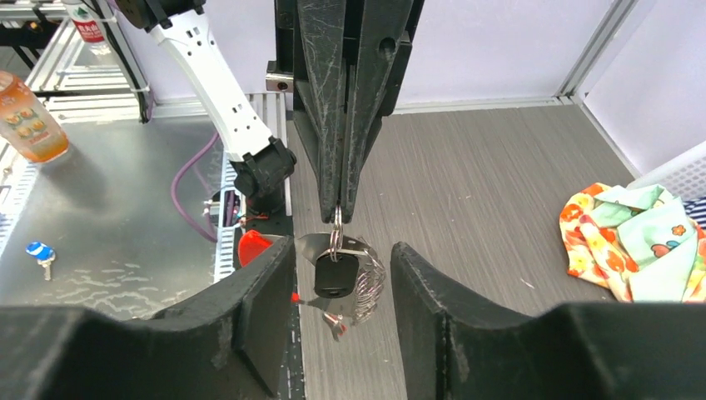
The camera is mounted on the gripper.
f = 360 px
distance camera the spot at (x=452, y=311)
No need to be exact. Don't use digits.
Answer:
Seventy-five millimetres.
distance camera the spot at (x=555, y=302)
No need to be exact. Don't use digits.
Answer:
Five hundred seventy millimetres.
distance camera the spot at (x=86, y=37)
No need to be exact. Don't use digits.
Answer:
Eight hundred thirty-five millimetres.
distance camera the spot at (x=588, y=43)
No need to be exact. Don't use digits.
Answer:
Eight hundred twenty-nine millimetres.
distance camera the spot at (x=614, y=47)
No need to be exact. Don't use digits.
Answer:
Seven hundred eighty-nine millimetres.
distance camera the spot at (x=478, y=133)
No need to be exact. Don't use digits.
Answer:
Seven hundred ninety-one millimetres.
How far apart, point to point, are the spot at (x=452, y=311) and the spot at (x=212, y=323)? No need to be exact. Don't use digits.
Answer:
Forty-eight millimetres.
